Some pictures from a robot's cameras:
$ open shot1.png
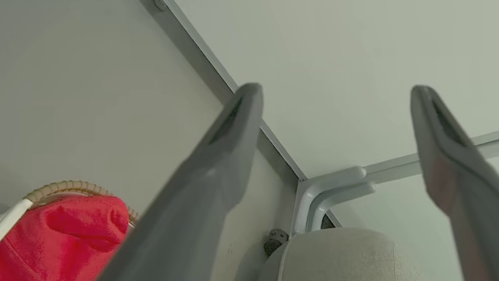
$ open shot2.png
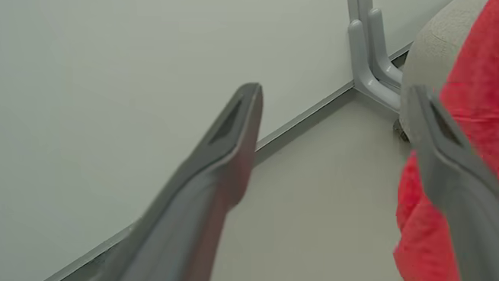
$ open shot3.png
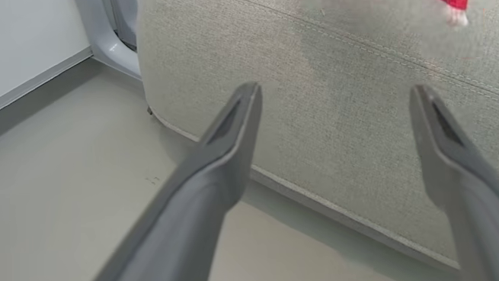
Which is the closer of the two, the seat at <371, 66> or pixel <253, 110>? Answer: Pixel <253, 110> is nearer.
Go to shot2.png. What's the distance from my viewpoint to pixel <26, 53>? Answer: The depth is 51.8cm.
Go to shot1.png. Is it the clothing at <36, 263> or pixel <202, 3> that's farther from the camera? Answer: Farther: pixel <202, 3>
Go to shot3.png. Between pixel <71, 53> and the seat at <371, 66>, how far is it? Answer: Just about 56.0cm.
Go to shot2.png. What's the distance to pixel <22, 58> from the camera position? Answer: Somewhere near 52.0cm.
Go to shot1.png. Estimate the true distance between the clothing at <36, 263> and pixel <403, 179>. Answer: That's roughly 78.7cm.
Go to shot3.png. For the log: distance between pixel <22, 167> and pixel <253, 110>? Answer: Close to 63.7cm.
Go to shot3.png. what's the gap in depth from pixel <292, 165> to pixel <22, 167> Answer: Close to 19.6cm.
